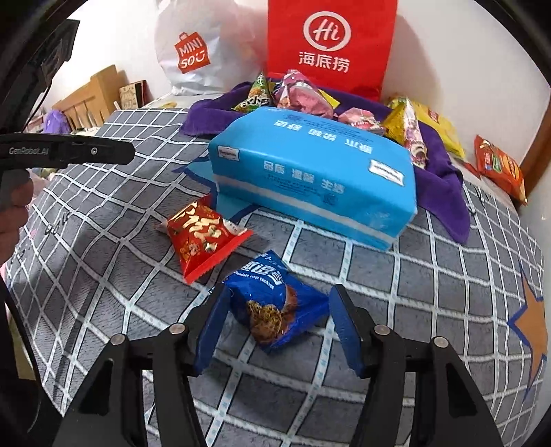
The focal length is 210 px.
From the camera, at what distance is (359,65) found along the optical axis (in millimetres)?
259

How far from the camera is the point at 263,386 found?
94 mm

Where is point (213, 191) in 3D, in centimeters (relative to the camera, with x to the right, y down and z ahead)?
(-6.2, -4.0, 19.0)

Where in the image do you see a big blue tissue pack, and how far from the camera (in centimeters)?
[310, 172], 12.9 centimeters

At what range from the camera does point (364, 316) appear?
80 mm

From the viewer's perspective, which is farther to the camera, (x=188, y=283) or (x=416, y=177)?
(x=416, y=177)

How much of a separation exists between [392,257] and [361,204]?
5.9 cm

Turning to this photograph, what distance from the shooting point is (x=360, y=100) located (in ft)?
0.993

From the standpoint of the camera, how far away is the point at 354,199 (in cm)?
12.9

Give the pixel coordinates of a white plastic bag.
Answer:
[199, 52]

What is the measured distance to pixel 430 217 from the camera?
0.604 ft

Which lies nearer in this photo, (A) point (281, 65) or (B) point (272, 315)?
(B) point (272, 315)

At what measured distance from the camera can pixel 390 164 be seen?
13.2 cm

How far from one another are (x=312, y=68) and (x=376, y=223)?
13.42 inches

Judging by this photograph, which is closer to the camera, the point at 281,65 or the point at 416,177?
the point at 416,177

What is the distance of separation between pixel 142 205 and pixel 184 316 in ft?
0.408

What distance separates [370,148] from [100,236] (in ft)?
0.802

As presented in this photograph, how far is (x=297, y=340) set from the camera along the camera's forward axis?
4.45 inches

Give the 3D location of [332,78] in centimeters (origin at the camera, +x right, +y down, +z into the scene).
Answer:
(9.5, -28.2, 30.0)

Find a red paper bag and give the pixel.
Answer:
(330,44)

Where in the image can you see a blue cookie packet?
[276, 302]

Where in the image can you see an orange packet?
(499, 165)

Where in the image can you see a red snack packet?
(203, 237)
